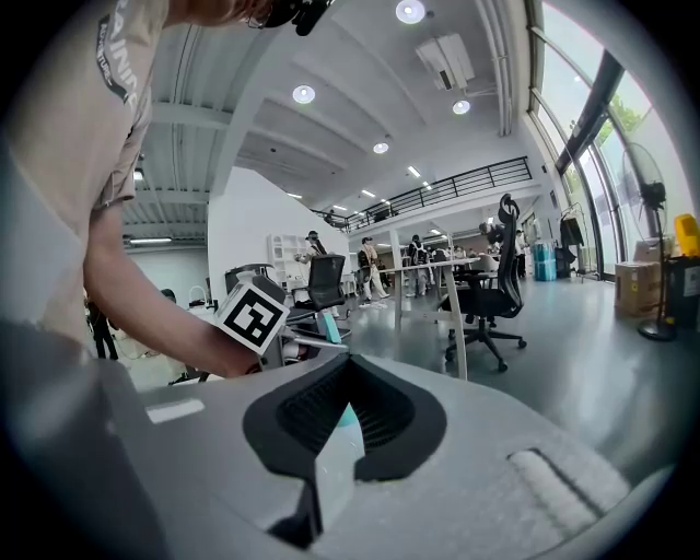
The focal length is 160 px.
Input: In this picture, how far from the camera is the point at (417, 219), in m? No need to be exact.
Output: 5.3
Input: Is the camera closer to the point at (222, 199) than to the point at (245, 193)? Return a boolean.
Output: True
Input: What's the distance from my viewpoint to the point at (480, 175), in m? No need to be exact.
Output: 3.9
Input: Tell me how far it is between the point at (417, 219) and the point at (455, 173). Give it in m. No need to be exact.
Output: 2.1
Input: How long would a straight line from the point at (476, 189) to the point at (469, 181) be, in m? No need to be exact.
Output: 0.4
Input: Please tell me the depth of the point at (455, 173) as seen from the camera. Give it in m. No need to be exact.
Output: 4.5
Input: Is the gap between the camera and the point at (469, 181) smaller than 3 meters? Return a boolean.
Output: False
Input: Less than 7 meters from the camera: is that where the point at (476, 189) is? Return a boolean.
Output: True
